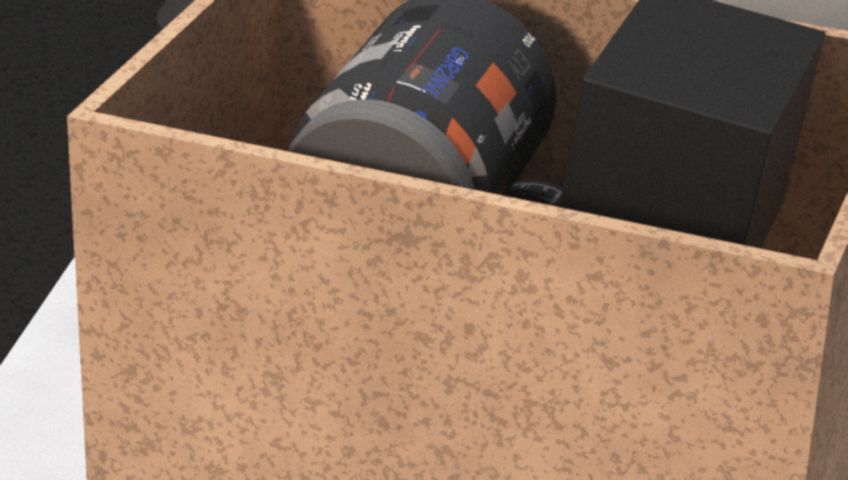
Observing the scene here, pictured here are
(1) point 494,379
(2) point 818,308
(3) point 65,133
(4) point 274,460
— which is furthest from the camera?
(3) point 65,133

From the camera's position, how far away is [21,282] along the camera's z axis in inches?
116.29

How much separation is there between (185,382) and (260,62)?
18.3 centimetres

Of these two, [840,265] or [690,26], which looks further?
[690,26]

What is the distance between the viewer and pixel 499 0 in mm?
1051

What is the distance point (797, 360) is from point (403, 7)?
0.844ft

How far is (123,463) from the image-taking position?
39.21 inches

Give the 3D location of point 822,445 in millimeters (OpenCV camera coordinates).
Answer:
(152, 78, 909)

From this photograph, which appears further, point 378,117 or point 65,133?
point 65,133

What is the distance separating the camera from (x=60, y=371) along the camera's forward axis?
1.162 m

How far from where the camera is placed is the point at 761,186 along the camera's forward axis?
3.002ft

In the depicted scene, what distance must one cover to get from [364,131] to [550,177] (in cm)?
17.3

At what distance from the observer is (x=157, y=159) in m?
0.915

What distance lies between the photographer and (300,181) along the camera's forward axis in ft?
2.940

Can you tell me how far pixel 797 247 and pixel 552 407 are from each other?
201 mm

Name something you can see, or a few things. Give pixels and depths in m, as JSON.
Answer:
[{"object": "box", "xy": [693, 120], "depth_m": 0.903}]

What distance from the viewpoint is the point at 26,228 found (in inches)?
120.77

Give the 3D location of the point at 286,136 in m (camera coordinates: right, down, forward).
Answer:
(-0.065, -0.049, 1.125)
